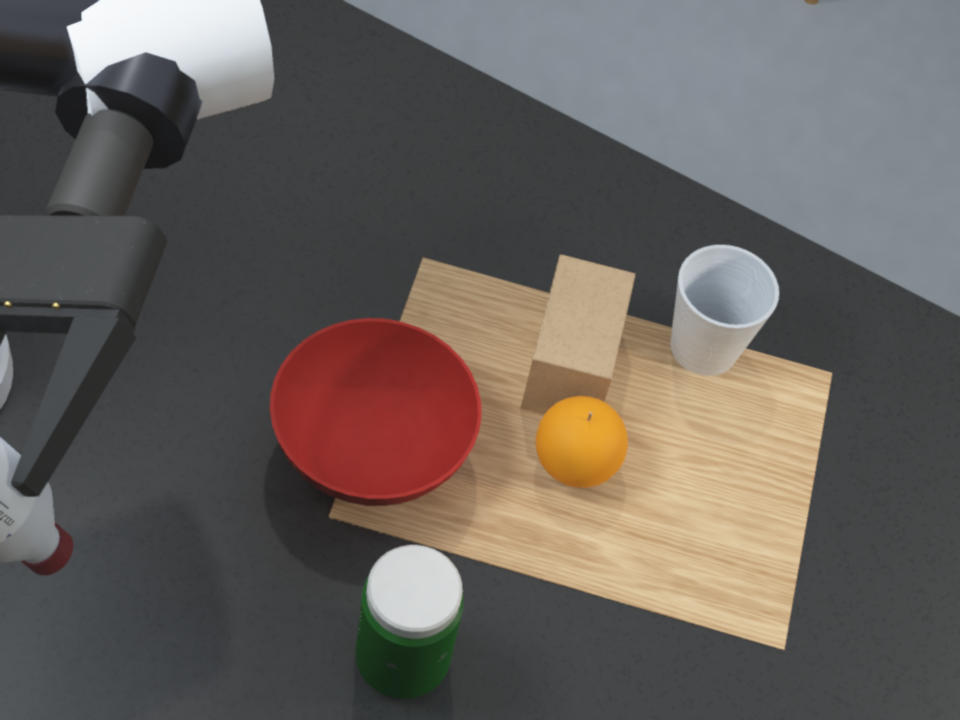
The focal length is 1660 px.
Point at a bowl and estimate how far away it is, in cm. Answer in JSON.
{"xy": [375, 411], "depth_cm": 134.1}
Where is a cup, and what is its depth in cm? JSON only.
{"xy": [721, 298], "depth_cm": 140.6}
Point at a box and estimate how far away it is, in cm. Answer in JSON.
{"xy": [578, 334], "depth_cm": 131.8}
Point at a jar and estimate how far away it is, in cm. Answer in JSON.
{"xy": [408, 621], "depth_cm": 111.8}
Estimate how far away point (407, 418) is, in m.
1.340
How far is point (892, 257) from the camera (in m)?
2.587
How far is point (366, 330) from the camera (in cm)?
132.6
